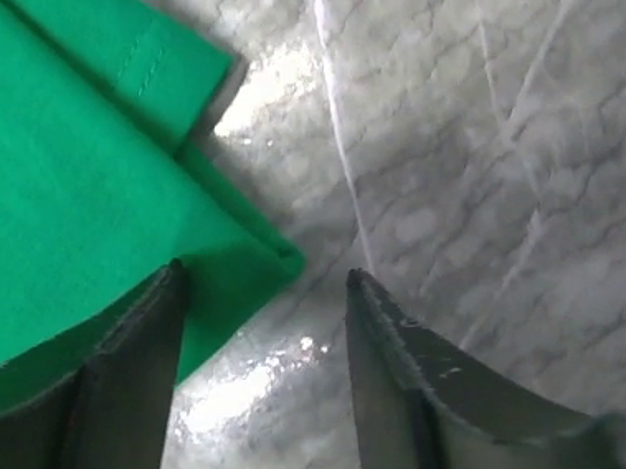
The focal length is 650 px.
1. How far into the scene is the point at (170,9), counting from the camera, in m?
The depth is 0.146 meters.
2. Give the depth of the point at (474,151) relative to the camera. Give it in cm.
About 14.1 centimeters.
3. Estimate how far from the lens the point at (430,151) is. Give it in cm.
That's 14.3 centimeters.
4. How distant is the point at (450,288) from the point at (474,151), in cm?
Around 3.2 centimeters, point to point.
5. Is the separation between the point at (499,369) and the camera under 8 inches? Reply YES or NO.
YES
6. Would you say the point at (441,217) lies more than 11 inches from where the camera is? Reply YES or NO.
NO
